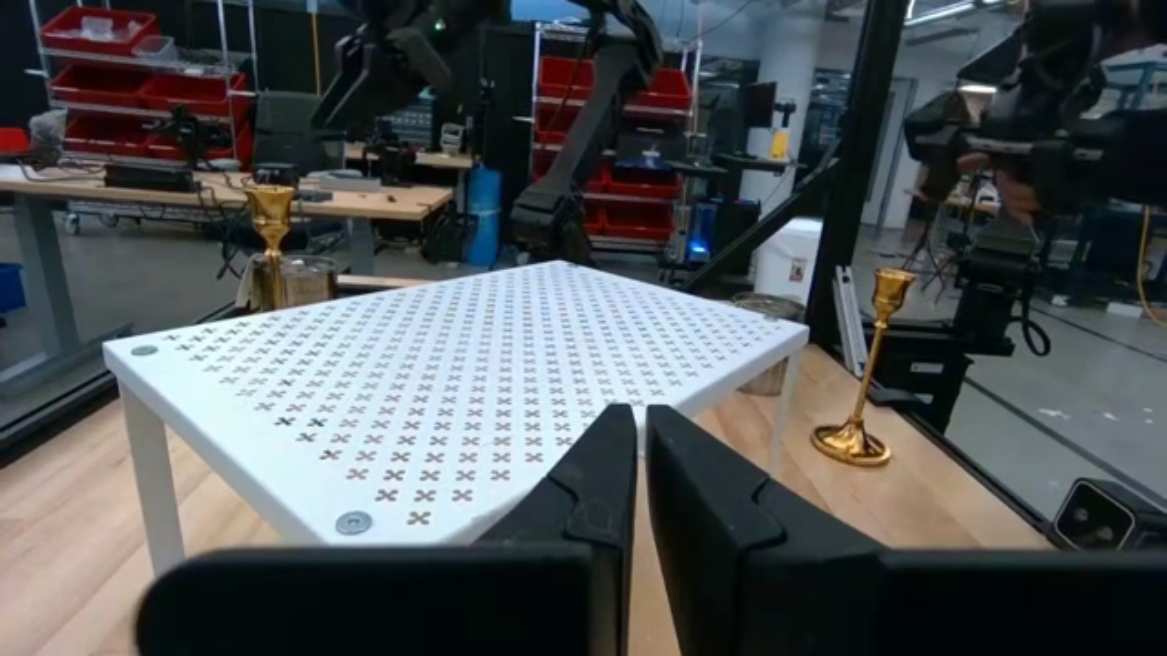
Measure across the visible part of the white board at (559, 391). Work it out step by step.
Real size ≈ 35.7 cm
Edge pixels: (136, 467), (800, 349)
Size in pixels = √((800 - 136)² + (467 - 349)²) = 674 px
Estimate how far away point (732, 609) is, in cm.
6.1
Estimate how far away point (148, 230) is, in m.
4.153
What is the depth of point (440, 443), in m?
0.209
